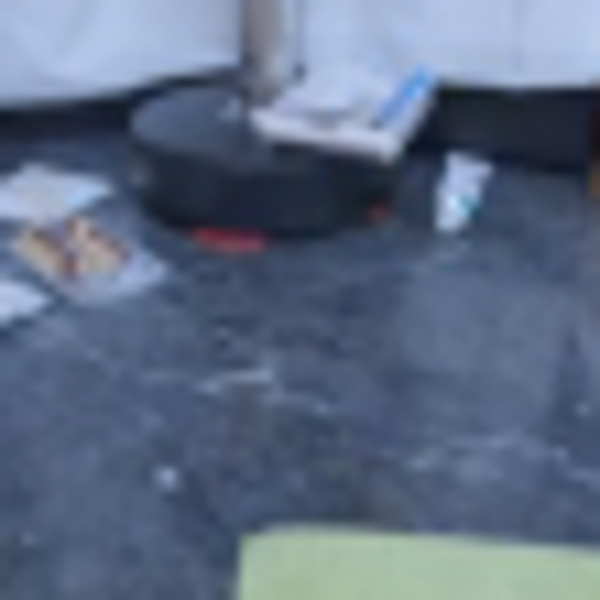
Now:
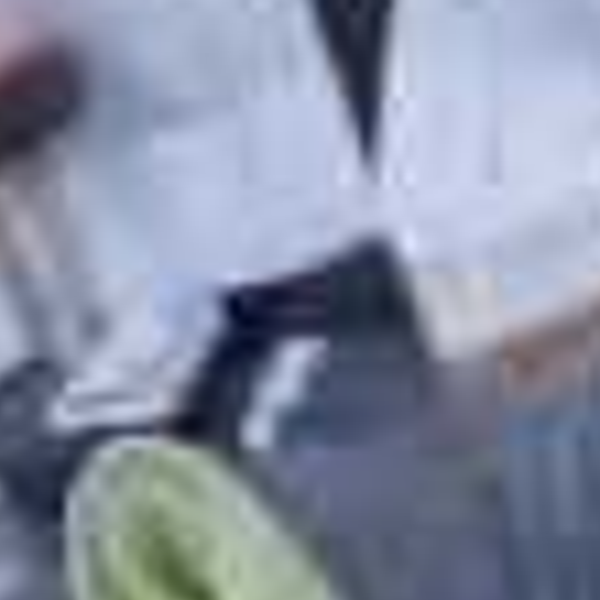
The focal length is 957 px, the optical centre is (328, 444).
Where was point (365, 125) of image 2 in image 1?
out of view
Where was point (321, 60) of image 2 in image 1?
out of view
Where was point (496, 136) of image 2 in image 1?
out of view
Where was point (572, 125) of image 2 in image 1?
out of view
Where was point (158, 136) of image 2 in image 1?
out of view
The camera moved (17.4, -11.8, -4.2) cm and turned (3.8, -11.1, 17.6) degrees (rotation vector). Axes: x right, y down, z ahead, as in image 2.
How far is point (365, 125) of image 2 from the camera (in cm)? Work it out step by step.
Match in image 1: out of view, so can't triangulate
Estimated depth ≈ 55.7 cm
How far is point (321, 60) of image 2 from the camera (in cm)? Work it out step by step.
Match in image 1: out of view, so can't triangulate
Estimated depth ≈ 52.9 cm
